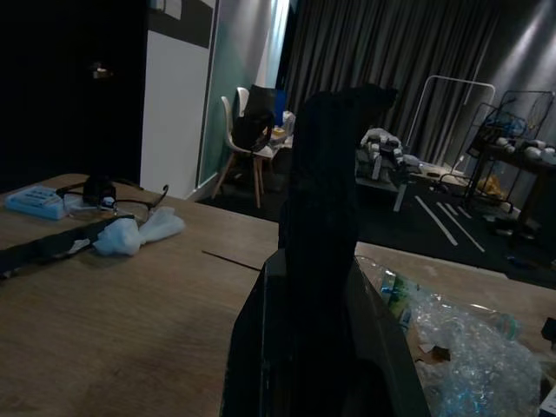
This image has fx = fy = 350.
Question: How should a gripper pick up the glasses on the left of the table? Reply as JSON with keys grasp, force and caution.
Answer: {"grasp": "pinch the frame near the bridge, not the lenses", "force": "light", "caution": "don't bend the arms or drag nearby items along"}

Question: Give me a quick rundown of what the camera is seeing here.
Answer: A dim room seen over a wooden-looking tabletop, with a large black shape, probably part of the gripper, blocking the middle of the view. There's assorted clutter at the left and right of the table. Behind it are chairs, dark curtains, a dark floor with pale strips on it, and some racks or frames.

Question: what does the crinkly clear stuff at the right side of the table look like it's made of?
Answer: It looks like thin transparent plastic, like packaging film or bubble wrap.

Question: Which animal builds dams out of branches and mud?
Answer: The beaver

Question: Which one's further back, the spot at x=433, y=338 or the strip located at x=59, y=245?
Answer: strip located at x=59, y=245

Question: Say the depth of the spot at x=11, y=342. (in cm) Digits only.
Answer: 30.9

